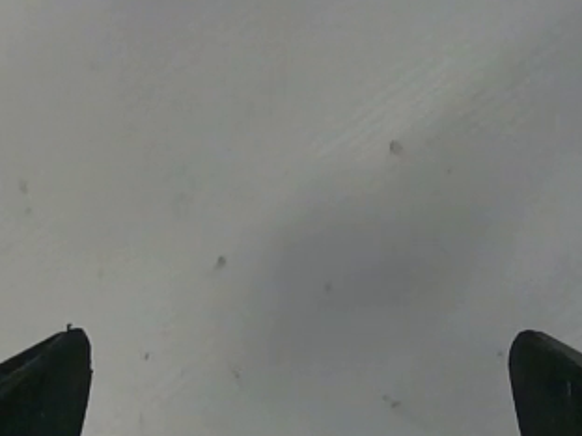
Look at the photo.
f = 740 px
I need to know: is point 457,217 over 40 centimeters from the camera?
No

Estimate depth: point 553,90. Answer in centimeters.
24.5 centimeters

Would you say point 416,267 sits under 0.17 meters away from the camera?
No

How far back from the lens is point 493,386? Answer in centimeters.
25.4 centimeters

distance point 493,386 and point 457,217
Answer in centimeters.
6.1 centimeters

